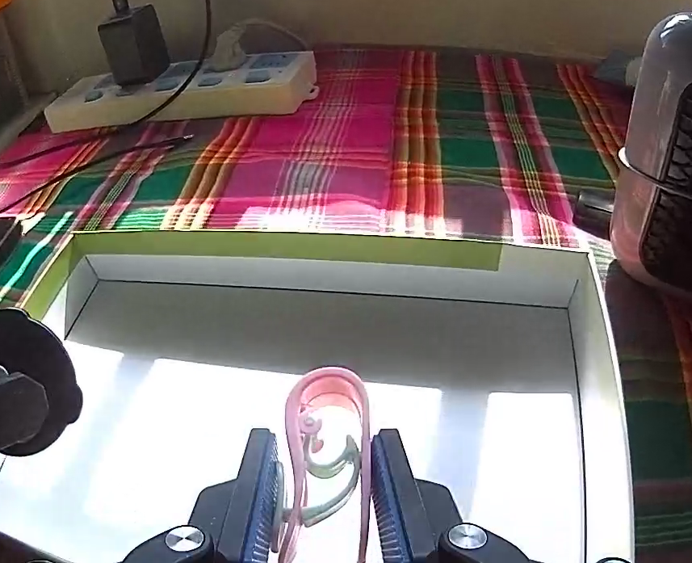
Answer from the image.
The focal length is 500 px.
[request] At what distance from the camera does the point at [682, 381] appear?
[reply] 17.9 cm
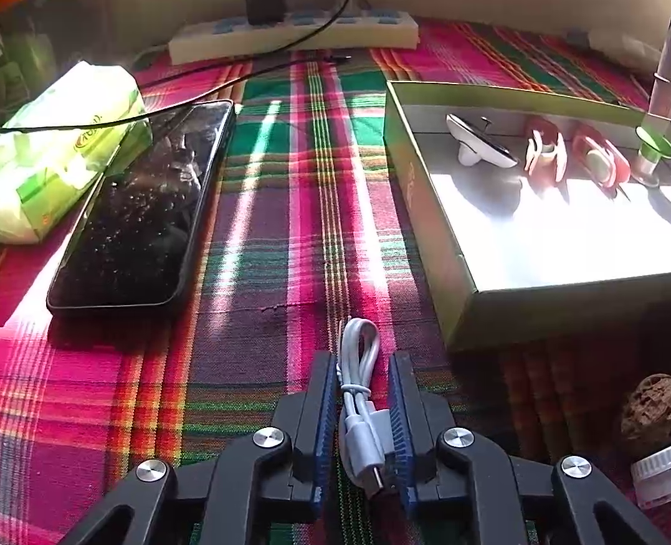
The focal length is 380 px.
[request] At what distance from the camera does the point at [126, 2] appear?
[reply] 35.9 cm
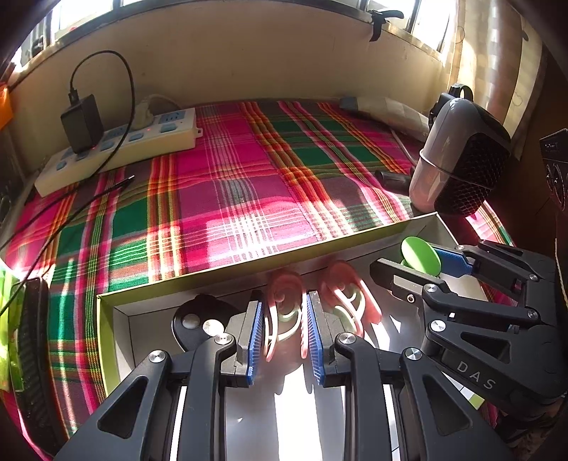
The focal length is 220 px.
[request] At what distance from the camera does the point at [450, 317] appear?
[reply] 7.3 cm
